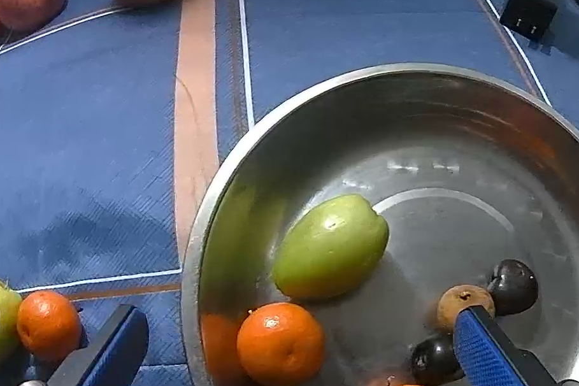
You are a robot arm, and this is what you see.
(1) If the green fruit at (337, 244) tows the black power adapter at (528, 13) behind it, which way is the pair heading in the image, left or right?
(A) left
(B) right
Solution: A
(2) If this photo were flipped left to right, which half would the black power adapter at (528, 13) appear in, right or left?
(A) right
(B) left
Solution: B
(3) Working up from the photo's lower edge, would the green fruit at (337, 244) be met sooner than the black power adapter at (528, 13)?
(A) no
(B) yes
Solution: B
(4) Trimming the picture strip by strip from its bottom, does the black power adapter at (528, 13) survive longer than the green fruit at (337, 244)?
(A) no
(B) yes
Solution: B
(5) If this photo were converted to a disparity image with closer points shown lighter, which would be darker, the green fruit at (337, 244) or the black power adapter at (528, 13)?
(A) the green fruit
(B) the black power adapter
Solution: B
